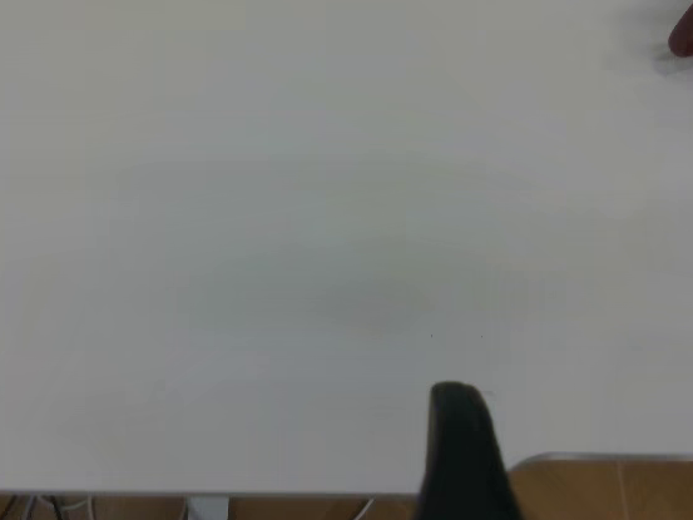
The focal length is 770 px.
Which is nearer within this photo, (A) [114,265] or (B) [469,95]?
(A) [114,265]

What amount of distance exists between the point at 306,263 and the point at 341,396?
0.305ft

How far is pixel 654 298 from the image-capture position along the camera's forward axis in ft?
1.632

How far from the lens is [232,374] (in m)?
0.472

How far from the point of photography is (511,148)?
549mm

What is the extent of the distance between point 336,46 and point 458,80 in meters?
0.097

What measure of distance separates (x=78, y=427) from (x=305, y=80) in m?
0.292

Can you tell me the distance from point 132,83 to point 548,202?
1.031 feet

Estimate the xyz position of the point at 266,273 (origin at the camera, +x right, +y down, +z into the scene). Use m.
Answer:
(-0.053, 0.009, 0.503)

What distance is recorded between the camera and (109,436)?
0.454 meters

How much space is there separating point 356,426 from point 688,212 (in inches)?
10.59

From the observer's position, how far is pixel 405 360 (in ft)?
1.566

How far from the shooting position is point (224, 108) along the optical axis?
563mm

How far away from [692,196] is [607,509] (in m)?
0.721

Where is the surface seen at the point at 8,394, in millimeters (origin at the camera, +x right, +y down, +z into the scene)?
(-204, 81, 465)

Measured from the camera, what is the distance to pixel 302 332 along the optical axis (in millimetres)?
485

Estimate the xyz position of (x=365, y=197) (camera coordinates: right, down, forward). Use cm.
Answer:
(1.3, -4.3, 53.0)

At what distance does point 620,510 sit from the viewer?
3.663 feet

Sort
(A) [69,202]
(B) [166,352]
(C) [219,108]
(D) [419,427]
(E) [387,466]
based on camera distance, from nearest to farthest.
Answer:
(D) [419,427] → (E) [387,466] → (B) [166,352] → (A) [69,202] → (C) [219,108]

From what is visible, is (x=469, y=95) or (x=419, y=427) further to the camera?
(x=469, y=95)

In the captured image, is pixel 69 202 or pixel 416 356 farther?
pixel 69 202

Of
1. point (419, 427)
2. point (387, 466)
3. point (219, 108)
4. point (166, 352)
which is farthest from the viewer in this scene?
point (219, 108)

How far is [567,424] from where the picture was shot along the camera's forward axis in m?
0.461
